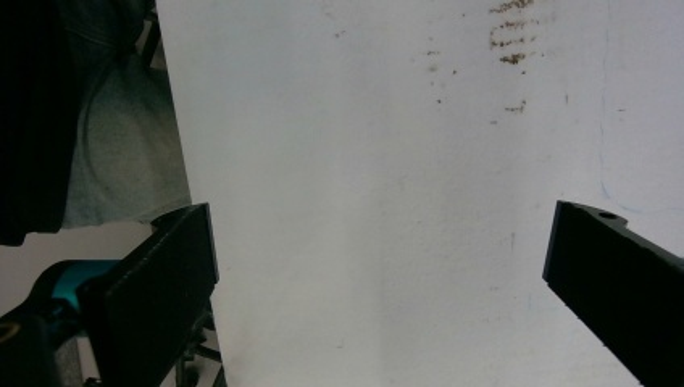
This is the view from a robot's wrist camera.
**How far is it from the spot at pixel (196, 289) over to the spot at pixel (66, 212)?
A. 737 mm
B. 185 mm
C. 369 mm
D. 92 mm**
C

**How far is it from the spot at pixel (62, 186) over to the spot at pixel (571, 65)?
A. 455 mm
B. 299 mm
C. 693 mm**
A

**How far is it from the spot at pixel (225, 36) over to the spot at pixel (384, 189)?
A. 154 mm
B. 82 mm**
A

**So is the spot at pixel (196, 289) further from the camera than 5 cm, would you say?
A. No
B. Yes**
B

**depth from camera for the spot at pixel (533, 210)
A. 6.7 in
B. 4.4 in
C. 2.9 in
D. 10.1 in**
D

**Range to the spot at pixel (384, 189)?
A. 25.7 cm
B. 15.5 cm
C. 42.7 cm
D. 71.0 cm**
A

